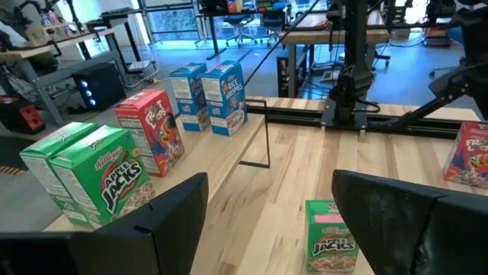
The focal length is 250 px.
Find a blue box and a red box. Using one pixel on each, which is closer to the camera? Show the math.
Blue box: pixel (185, 77), depth ≈ 43.9 cm
Red box: pixel (145, 111), depth ≈ 34.5 cm
Compare the depths: 34.5 < 43.9
Answer: red box
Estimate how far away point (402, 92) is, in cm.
269.7
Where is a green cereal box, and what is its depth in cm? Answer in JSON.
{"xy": [99, 166], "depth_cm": 25.8}
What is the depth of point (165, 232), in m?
0.066
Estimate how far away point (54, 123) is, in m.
2.797
